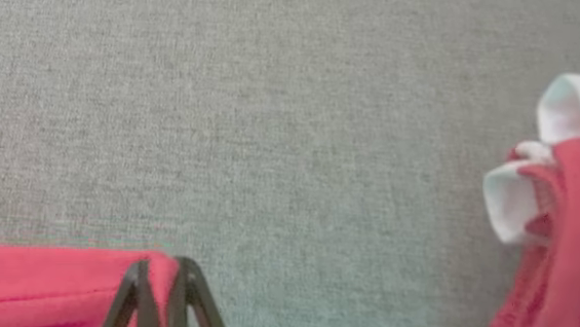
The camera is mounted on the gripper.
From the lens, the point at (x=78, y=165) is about 0.169 metres away.
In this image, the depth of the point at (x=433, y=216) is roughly 0.174 metres.
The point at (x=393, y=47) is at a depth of 0.214 metres.
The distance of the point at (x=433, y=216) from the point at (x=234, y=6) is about 0.117 metres.
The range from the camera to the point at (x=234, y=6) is 0.223 metres.
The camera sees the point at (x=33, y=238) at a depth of 0.151 metres.
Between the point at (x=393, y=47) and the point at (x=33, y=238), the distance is 0.150 metres.
